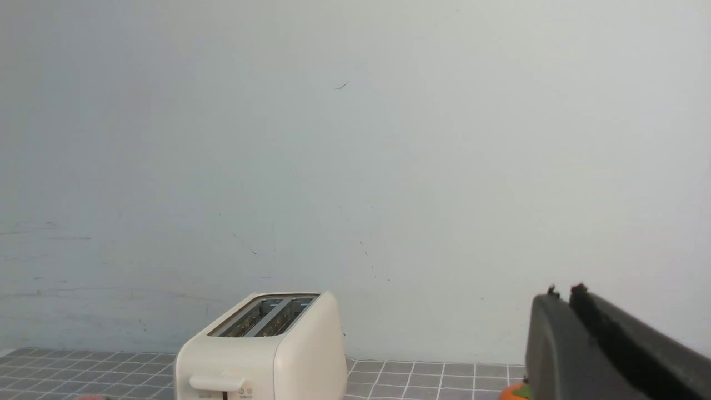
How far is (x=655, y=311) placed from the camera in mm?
732

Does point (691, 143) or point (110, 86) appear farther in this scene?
point (110, 86)

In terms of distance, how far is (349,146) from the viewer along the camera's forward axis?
795 mm

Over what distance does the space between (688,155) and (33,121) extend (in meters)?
1.087

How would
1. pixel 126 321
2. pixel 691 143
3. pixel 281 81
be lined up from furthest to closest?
pixel 126 321 > pixel 281 81 > pixel 691 143

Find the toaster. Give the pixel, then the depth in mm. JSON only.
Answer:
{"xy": [300, 355], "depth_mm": 536}

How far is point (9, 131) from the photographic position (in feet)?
3.134

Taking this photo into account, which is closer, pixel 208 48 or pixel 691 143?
pixel 691 143

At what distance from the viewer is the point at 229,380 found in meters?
0.496

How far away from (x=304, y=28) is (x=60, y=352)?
0.803m

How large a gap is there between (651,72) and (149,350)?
0.960 metres

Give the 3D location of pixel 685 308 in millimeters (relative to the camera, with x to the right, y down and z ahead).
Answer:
(456, 142, 723)

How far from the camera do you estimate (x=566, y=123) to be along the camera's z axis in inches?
28.17

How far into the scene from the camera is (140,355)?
38.06 inches

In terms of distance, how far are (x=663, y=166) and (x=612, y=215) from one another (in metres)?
0.092

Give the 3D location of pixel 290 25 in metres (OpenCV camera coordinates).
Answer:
(-0.118, -0.283, 0.781)

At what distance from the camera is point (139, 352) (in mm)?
974

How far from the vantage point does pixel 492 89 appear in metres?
0.729
